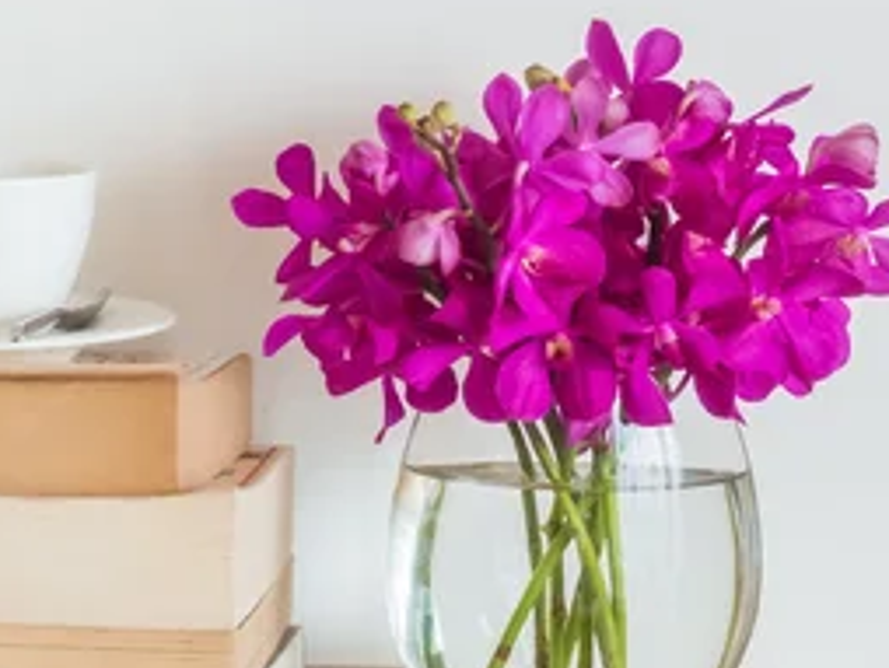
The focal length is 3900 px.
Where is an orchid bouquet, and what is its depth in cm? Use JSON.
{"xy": [579, 288], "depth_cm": 137.1}
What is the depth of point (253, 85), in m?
1.578
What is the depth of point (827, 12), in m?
1.558
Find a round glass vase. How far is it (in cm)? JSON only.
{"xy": [572, 585], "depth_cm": 140.9}
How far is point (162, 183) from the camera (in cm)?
158.0
